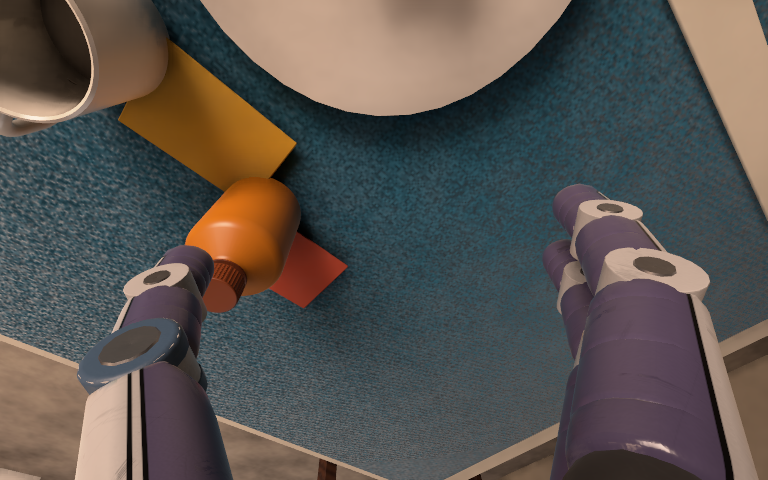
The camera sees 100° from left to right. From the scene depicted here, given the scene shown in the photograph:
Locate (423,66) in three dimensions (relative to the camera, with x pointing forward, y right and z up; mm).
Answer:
(265, 32, 142)

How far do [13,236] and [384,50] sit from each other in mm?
444

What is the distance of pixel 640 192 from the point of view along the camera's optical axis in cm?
36.6

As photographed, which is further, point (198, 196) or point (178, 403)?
point (198, 196)

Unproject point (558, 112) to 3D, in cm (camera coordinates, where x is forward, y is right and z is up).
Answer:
(31.5, 17.0, 12.4)

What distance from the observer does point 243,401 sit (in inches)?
21.09

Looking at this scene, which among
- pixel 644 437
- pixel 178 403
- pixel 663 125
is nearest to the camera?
pixel 644 437

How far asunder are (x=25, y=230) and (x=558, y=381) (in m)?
0.76

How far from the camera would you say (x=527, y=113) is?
314mm

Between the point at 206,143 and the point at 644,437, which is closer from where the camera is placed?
the point at 644,437

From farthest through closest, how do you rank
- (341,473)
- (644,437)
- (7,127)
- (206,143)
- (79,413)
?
(341,473) → (79,413) → (206,143) → (7,127) → (644,437)

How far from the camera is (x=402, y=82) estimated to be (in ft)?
0.89

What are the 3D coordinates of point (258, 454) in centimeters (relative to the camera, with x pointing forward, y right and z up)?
(214.5, -83.0, -141.8)

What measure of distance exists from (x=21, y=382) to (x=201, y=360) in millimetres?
2043

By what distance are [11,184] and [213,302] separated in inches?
11.18

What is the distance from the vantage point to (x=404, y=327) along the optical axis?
1.517 ft

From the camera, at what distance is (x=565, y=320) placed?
0.10 meters

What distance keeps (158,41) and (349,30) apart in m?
0.15

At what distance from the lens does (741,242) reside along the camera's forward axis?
411 mm

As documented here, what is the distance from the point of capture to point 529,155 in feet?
1.10

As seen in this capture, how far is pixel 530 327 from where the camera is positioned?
475 mm

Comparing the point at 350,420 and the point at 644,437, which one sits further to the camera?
the point at 350,420
